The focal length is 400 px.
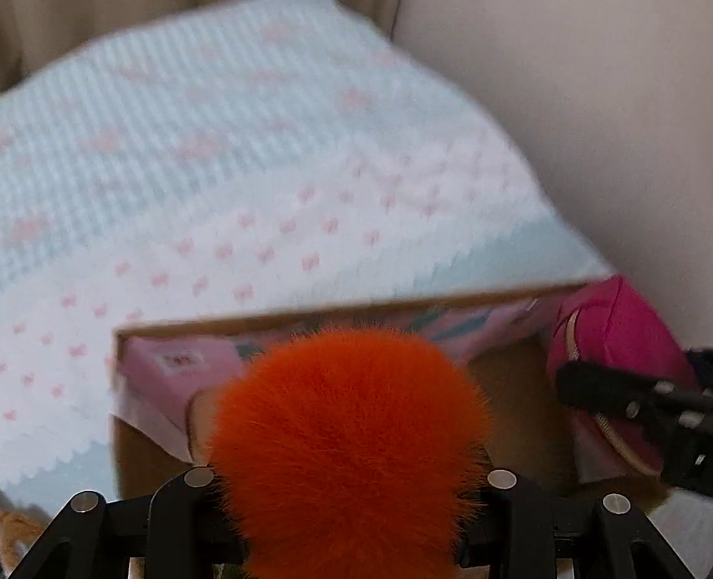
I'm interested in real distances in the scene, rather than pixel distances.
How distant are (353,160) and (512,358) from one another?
241 millimetres

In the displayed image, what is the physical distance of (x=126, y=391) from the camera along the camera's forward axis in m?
0.17

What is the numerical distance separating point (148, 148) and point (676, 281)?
685 mm

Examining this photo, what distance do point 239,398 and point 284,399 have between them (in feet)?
0.05

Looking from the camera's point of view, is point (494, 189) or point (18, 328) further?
point (494, 189)

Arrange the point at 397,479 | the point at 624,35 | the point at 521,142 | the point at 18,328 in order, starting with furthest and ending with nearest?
the point at 521,142 > the point at 624,35 > the point at 18,328 > the point at 397,479

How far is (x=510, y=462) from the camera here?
0.26 metres

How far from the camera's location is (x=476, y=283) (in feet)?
1.11

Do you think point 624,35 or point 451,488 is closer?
point 451,488

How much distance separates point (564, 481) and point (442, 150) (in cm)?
35.1

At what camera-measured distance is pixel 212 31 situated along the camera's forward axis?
423 millimetres

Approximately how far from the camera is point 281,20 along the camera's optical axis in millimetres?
463

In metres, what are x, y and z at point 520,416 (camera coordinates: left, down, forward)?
(-0.129, 0.099, 0.282)

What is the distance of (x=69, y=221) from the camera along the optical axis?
0.31m

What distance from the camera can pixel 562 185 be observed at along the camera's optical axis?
0.55m

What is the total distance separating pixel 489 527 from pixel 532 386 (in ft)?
0.83

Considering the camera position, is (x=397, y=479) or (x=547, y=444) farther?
(x=547, y=444)

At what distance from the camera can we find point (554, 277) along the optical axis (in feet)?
1.20

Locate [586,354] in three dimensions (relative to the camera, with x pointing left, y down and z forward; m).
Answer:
(-0.085, 0.023, 0.128)

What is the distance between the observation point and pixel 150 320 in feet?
0.92

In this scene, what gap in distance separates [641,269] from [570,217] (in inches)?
5.70

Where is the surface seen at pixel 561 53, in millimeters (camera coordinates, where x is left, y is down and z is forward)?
(-295, -344, 443)

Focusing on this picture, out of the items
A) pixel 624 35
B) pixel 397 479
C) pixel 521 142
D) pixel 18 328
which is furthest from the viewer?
pixel 521 142
